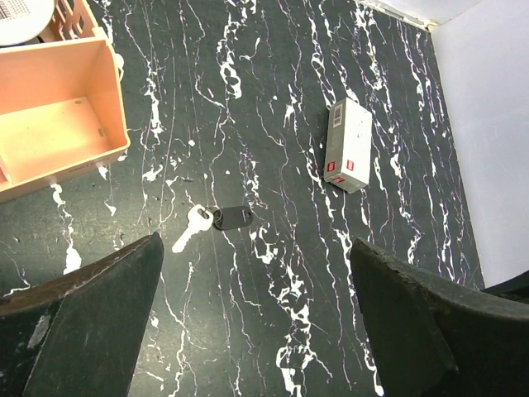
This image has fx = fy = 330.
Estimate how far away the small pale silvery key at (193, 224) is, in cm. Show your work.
Real span ≈ 4.8 cm
Edges: (172, 245), (207, 211)
Span in pixels = sqrt((207 - 172)^2 + (245 - 211)^2) = 49 px
Depth = focal length * real span / span in pixels = 330 * 4.8 / 49 = 32.3 cm
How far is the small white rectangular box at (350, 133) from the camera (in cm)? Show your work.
Real span ≈ 12.1 cm
Edges: (345, 190), (353, 101)
Span in pixels = sqrt((353 - 345)^2 + (190 - 101)^2) = 89 px
Depth = focal length * real span / span in pixels = 330 * 12.1 / 89 = 44.9 cm
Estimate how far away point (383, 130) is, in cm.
53.3
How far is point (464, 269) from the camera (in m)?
0.616
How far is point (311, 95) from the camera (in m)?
0.444
